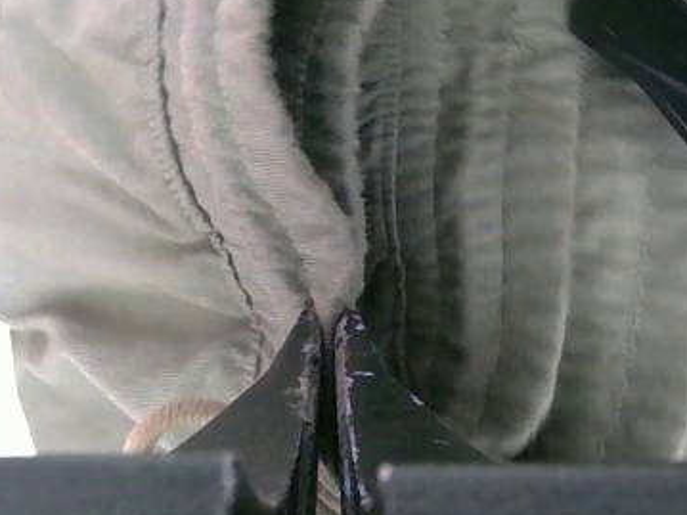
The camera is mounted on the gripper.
Along the camera's viewing axis, point <617, 420> is 17.7 cm out.
The depth of point <2, 4> is 17.3 cm.
In this image, the depth of point <406, 217> is roughly 17.0 cm.
In this image, the depth of point <559, 445> is roughly 17.8 cm.
In this photo, of point <257, 16> and point <100, 257>, the one closer to the camera is point <257, 16>.
The camera is separated from point <108, 27> by 15.8 cm.
Point <617, 420> and point <559, 445> sit about 1.5 cm from each other.
